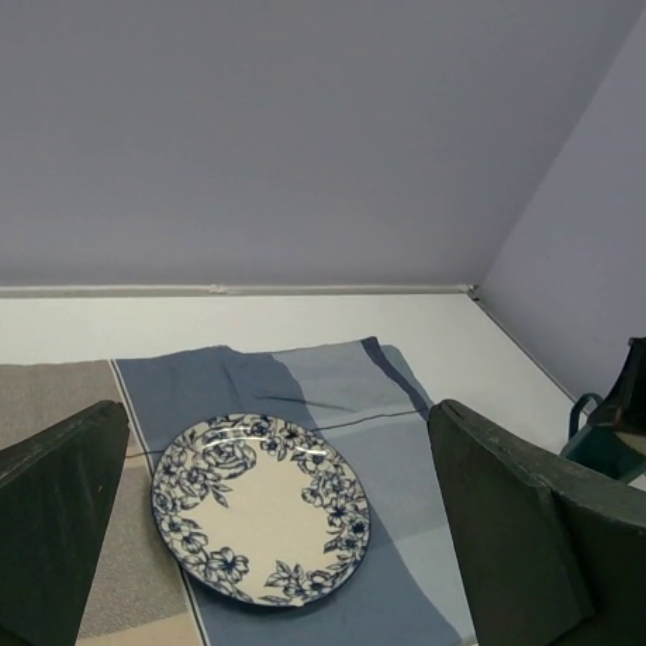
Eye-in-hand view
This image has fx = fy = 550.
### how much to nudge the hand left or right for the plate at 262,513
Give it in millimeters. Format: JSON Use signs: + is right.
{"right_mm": -29}

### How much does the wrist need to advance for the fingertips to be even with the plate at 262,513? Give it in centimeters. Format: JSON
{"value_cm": 12.8}

